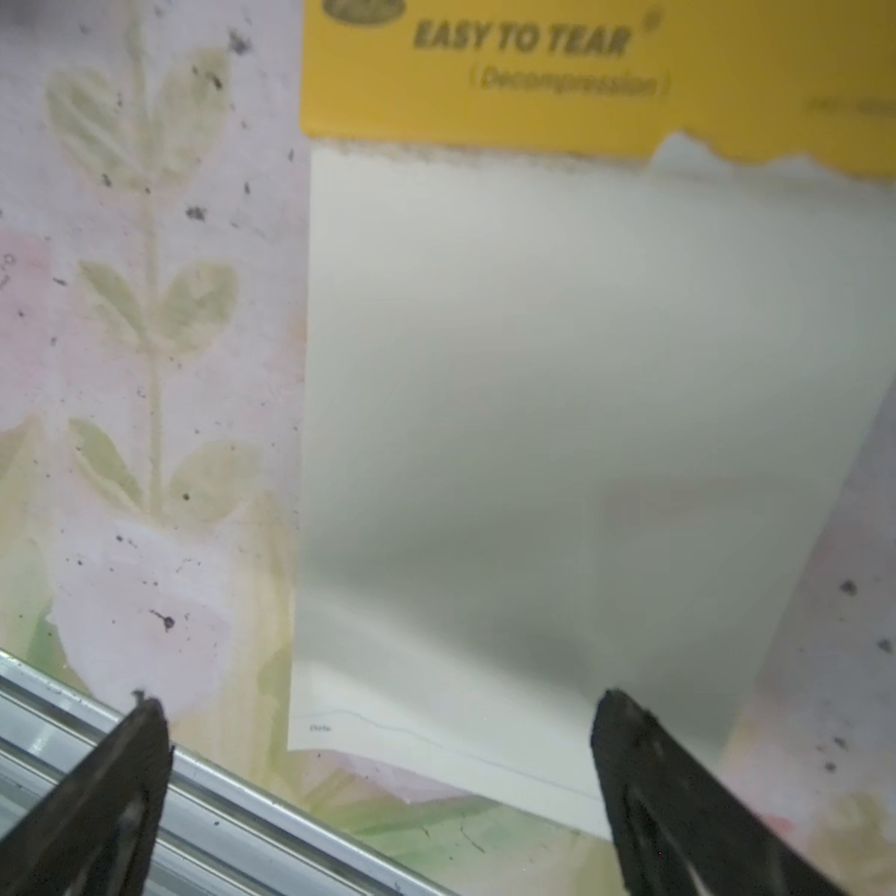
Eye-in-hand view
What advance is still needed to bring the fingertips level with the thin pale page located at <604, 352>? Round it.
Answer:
2 cm
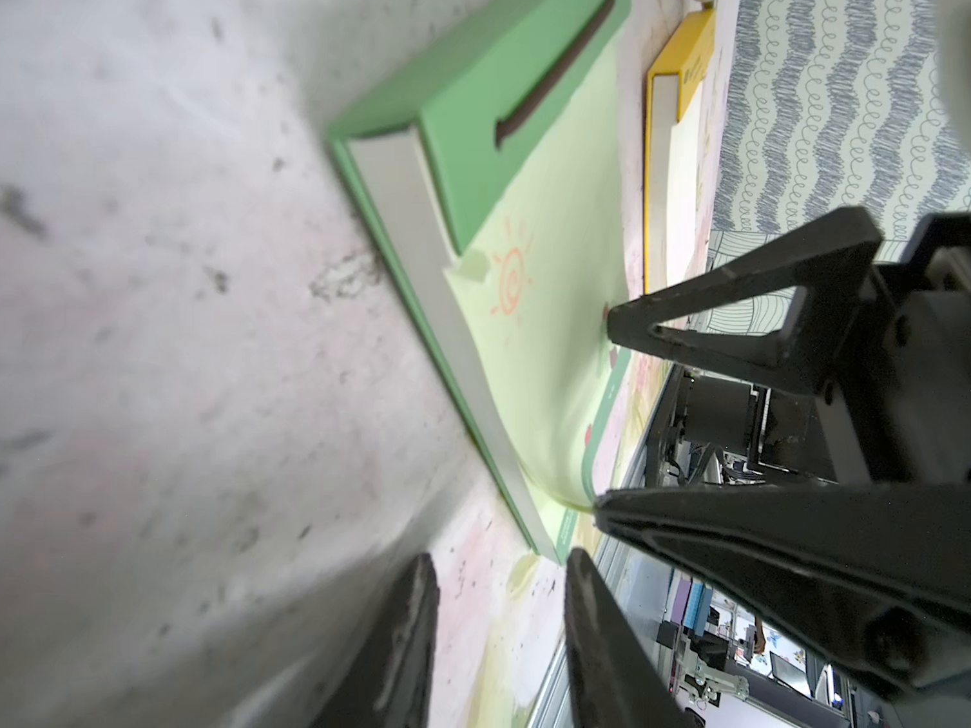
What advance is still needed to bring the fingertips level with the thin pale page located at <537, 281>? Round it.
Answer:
3 cm
